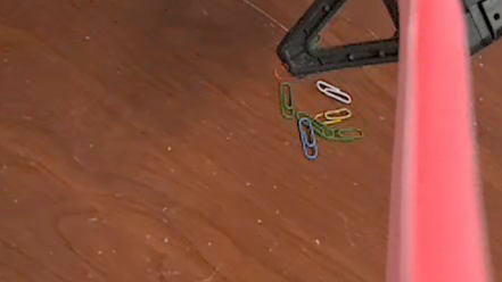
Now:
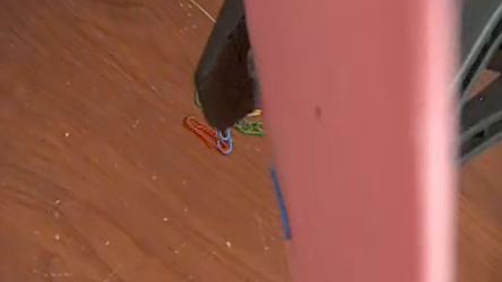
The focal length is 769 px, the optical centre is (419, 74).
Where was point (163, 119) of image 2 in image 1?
[253, 131]
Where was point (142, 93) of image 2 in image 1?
[234, 108]
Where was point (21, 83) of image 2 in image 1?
[128, 105]
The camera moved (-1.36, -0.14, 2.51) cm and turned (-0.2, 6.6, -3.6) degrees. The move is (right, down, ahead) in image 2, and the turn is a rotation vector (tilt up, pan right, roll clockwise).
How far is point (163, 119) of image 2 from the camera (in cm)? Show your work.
Match in image 1: (253, 131)
Lens distortion: small
Without the rotation = (253, 131) rotated by (0.2, -6.6, 3.6) degrees = (154, 116)
Shift in x = 154 - 163 = -9 px, too small to triangulate
Estimated depth: about 42.8 cm
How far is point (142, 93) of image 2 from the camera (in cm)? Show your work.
Match in image 1: (234, 108)
Lens distortion: small
Without the rotation = (234, 108) rotated by (0.2, -6.6, 3.6) degrees = (135, 92)
Shift in x = 135 - 142 = -7 px, too small to triangulate
Estimated depth: about 42.9 cm
